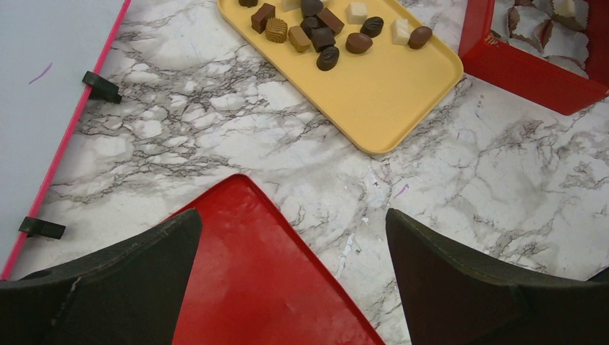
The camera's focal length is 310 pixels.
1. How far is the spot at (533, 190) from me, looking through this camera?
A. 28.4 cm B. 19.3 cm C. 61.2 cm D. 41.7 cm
D.
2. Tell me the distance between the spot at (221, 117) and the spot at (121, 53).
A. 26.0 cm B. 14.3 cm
B.
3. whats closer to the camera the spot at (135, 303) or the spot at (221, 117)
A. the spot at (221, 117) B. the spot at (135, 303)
B.
